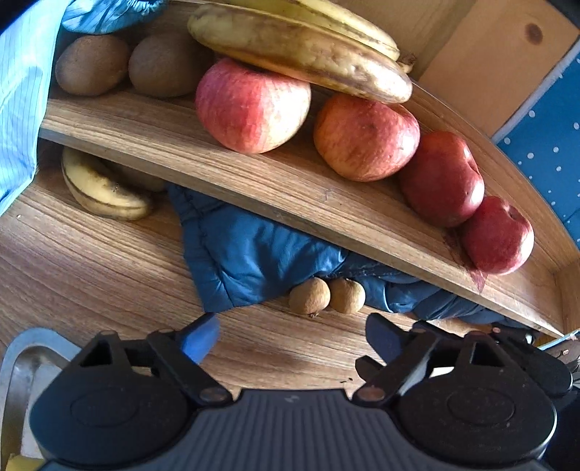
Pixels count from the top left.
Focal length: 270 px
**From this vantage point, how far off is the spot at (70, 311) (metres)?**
0.130

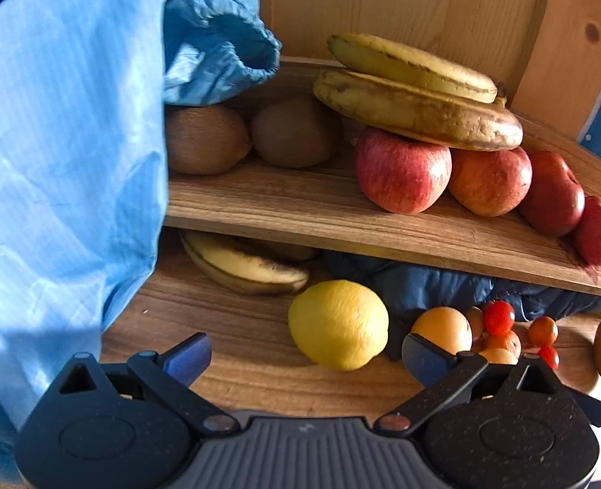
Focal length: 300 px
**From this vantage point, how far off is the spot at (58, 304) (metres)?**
0.144

